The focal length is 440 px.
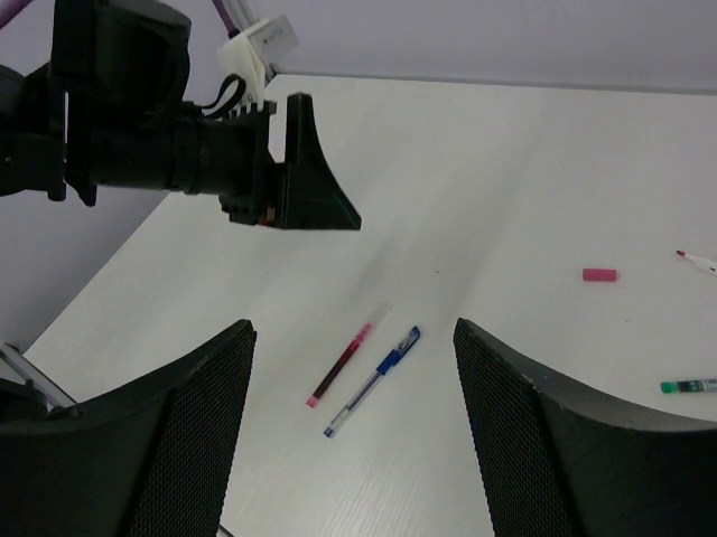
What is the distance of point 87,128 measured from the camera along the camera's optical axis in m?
0.264

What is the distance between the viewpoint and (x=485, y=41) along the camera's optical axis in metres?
0.675

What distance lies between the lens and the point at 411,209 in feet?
1.932

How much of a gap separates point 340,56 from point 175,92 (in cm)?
65.6

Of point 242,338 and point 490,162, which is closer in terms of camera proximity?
point 242,338

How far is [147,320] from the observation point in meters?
0.624

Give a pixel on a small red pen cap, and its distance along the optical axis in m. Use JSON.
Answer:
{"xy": [599, 275], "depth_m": 0.451}

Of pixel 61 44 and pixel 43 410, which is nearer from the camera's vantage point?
pixel 61 44

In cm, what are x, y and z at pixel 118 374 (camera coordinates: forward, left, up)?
(58.4, 32.0, -14.1)

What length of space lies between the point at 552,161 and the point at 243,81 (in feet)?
1.353

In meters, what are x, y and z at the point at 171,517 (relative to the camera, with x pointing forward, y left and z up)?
(0.085, 0.036, -0.049)

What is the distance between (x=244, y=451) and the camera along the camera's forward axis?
0.467m

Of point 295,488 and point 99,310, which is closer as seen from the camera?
point 295,488

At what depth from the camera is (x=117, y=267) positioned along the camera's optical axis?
718mm

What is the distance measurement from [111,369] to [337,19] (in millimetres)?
684

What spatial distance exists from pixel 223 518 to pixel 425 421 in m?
0.224

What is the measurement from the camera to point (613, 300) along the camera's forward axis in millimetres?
438

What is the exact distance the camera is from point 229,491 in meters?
0.447

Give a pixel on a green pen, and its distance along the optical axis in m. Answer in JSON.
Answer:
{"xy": [689, 385], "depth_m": 0.372}
